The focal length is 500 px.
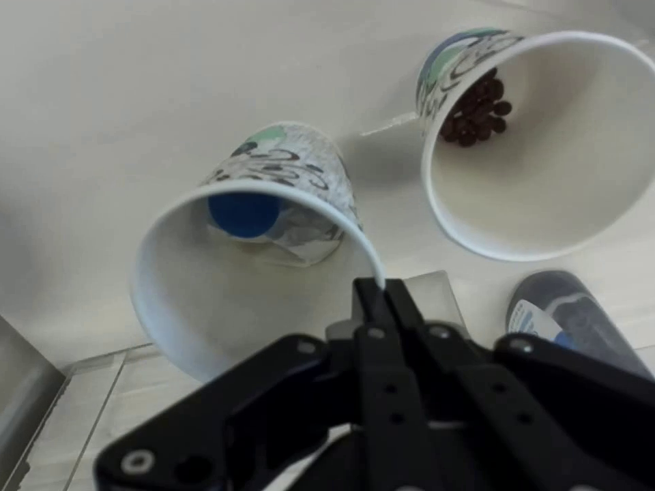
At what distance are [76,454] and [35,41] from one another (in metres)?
0.25

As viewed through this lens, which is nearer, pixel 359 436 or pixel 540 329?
pixel 359 436

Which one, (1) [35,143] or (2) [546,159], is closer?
(2) [546,159]

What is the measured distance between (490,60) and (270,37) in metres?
0.14

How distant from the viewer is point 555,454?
0.264 ft

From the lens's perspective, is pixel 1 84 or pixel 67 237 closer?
pixel 1 84

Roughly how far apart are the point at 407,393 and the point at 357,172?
9.06 inches

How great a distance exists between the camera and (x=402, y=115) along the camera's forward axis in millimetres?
297

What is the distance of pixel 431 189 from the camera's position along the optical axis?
0.20 metres

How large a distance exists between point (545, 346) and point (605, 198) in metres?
0.12

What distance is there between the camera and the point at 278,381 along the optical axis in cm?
10.6

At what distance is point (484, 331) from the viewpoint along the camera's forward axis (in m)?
0.39

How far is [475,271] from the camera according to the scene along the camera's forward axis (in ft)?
1.17

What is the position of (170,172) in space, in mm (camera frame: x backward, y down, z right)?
(-313, -47, -100)

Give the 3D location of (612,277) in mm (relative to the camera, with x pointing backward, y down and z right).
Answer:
(-359, 22, 195)

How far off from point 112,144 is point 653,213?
1.123 ft

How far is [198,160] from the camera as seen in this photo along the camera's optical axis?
309mm

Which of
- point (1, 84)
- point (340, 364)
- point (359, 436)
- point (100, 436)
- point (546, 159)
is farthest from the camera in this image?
point (100, 436)

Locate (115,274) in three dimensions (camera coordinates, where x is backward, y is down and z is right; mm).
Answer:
(-354, 21, -154)

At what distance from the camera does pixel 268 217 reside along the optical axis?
0.744 ft

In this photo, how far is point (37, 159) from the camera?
306 millimetres

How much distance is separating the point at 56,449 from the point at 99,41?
0.861 feet

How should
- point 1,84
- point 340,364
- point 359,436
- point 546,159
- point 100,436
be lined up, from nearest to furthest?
1. point 359,436
2. point 340,364
3. point 546,159
4. point 1,84
5. point 100,436
